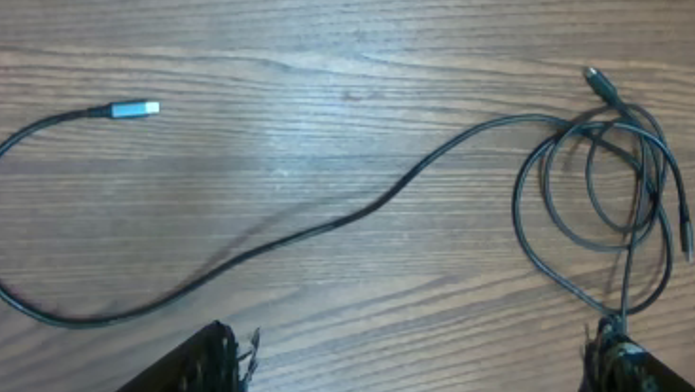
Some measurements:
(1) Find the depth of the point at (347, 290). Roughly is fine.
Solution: Estimated at 45 cm.
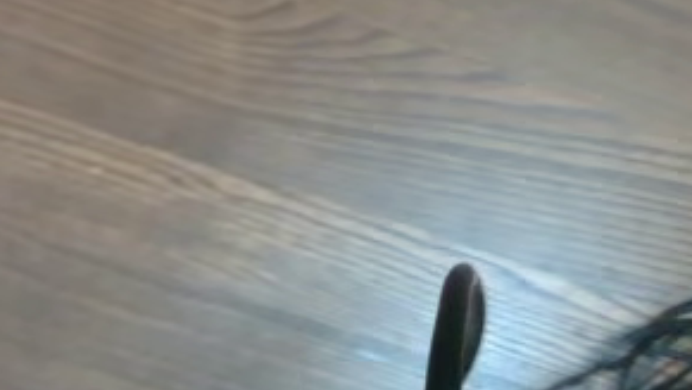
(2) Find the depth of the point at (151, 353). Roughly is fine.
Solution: Estimated at 46 cm.
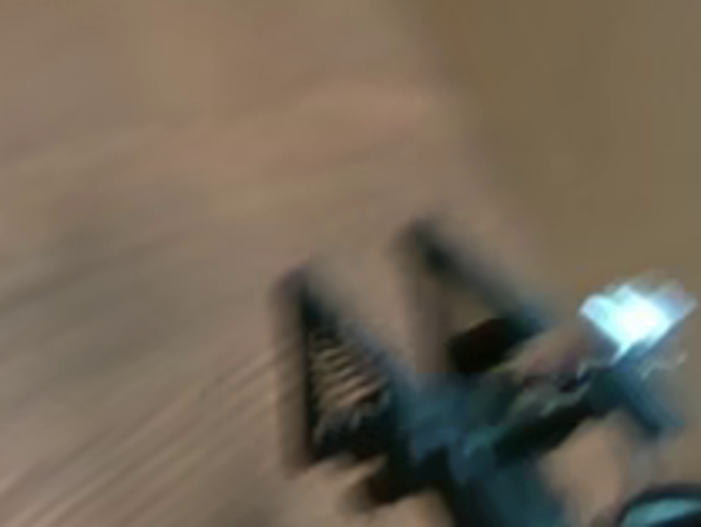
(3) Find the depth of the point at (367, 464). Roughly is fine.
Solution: Estimated at 46 cm.
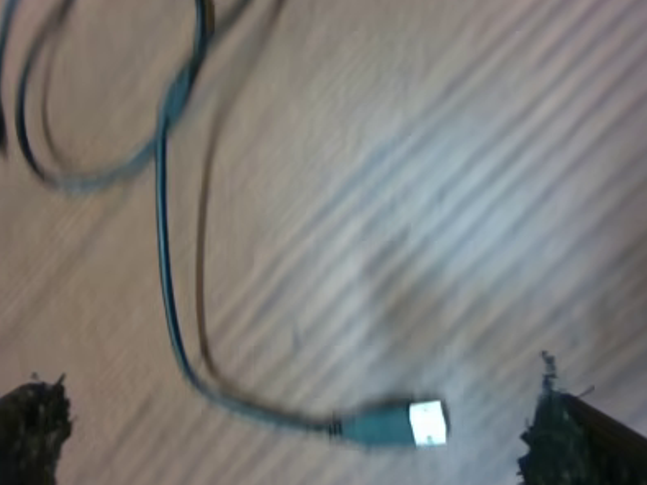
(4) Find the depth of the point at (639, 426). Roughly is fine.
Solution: Estimated at 18 cm.
